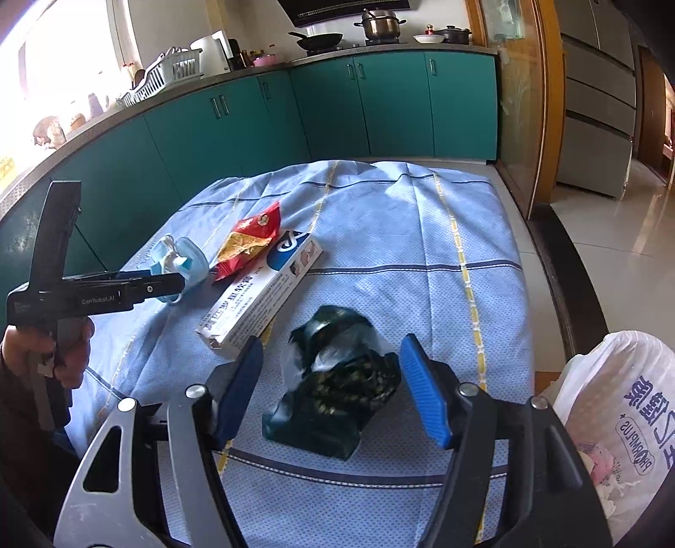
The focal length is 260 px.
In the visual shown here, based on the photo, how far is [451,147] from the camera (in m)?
1.387

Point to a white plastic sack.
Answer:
(625, 417)

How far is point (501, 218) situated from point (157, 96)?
3.243 feet

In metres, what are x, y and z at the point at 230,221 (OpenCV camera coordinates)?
(-0.150, -0.076, 0.351)

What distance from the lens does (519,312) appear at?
6.34 inches

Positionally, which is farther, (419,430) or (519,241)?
(519,241)

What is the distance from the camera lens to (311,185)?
13.76 inches

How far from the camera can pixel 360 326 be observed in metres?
0.127

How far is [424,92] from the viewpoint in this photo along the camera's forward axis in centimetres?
117.8

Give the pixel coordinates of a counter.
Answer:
(394, 50)

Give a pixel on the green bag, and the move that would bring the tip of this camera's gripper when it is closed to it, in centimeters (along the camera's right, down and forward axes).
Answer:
[338,388], offset (0.1, 1.5, -2.0)

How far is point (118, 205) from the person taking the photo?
54.1 cm

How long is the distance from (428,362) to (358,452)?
0.078 metres

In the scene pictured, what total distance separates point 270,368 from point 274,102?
149.0cm

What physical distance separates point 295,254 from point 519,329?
19.5cm

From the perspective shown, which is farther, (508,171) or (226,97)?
(508,171)

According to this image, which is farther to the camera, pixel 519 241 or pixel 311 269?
pixel 519 241

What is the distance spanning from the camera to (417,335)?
0.171m

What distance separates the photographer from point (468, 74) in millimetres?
1002

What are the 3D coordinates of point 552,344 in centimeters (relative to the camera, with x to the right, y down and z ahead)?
(66.4, 21.6, 56.0)
